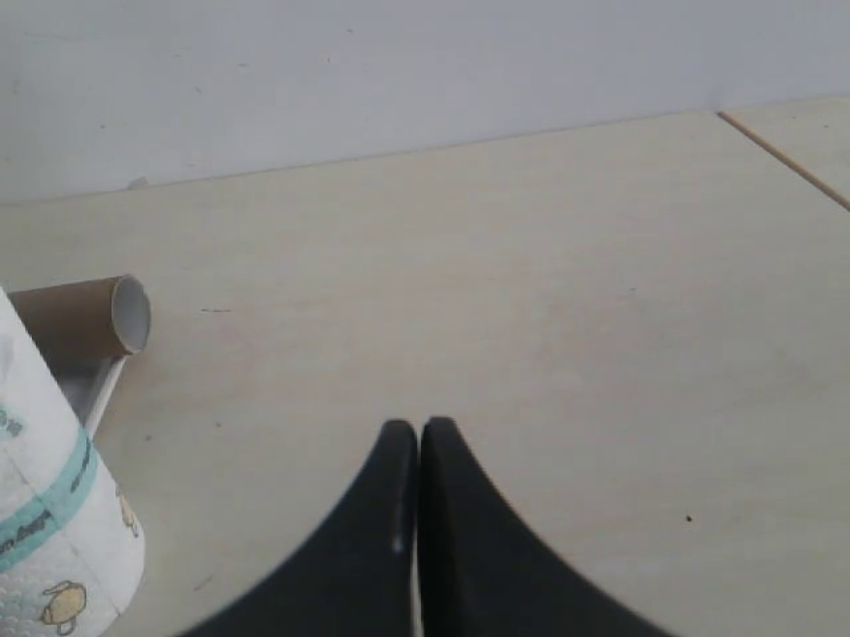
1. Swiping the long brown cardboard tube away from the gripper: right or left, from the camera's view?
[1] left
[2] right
1
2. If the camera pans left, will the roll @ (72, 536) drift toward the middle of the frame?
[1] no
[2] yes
2
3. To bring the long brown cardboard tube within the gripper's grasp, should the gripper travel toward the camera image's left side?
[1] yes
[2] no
1
